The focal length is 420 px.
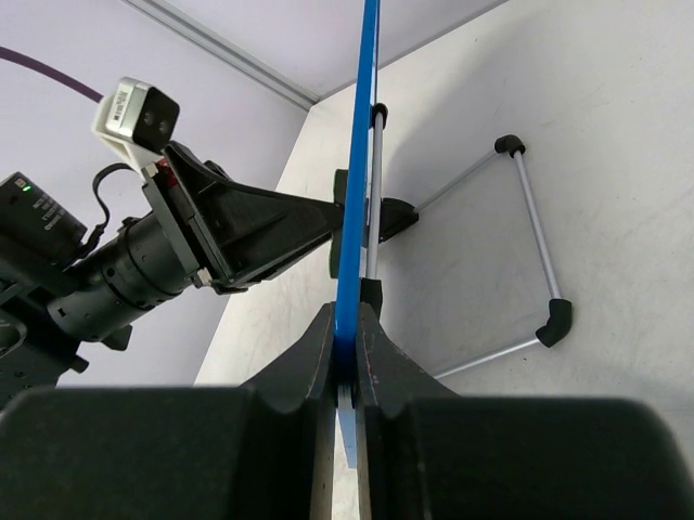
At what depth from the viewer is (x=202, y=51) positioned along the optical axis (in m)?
0.747

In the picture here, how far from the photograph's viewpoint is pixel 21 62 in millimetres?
637

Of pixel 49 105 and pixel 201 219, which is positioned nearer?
pixel 201 219

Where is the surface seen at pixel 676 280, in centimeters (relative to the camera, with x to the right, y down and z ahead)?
(14.4, 0.6, 18.4)

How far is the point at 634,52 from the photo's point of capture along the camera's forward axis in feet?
0.813

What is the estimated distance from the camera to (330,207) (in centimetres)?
26.7

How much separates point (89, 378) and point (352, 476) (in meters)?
0.635

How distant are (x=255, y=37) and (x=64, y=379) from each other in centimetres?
67.1

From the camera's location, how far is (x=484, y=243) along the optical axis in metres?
0.290

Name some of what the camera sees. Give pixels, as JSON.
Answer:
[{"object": "wire stand", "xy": [539, 235]}]

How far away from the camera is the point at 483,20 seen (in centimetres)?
40.8

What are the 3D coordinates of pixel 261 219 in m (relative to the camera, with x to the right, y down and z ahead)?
(-0.054, -0.029, 0.265)

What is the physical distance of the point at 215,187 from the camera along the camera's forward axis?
26.5 cm

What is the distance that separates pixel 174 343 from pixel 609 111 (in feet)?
2.543

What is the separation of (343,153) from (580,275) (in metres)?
0.409

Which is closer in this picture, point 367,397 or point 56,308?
point 367,397

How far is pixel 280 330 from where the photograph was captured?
529mm

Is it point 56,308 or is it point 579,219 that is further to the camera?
point 56,308
